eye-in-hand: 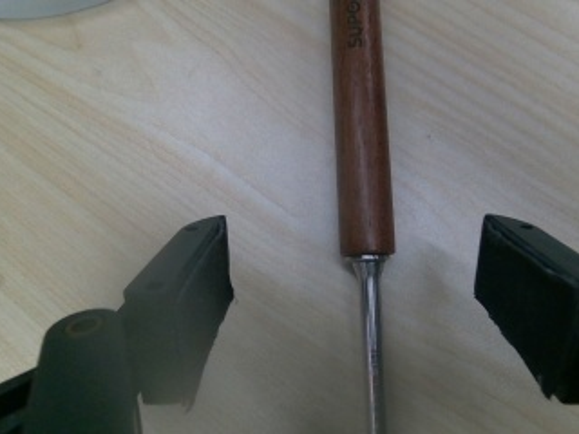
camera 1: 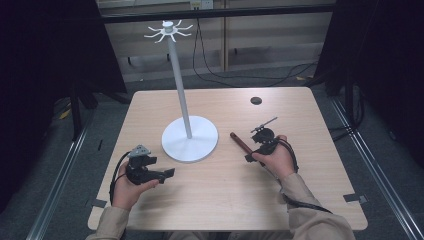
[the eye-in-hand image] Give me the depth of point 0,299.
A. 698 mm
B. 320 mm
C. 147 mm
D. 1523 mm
C. 147 mm
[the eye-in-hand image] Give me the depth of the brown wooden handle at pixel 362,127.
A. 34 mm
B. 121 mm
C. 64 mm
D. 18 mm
B. 121 mm
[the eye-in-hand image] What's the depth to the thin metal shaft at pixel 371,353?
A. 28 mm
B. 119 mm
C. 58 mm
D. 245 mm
B. 119 mm
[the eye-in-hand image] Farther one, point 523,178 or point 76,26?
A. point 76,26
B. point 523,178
A. point 76,26
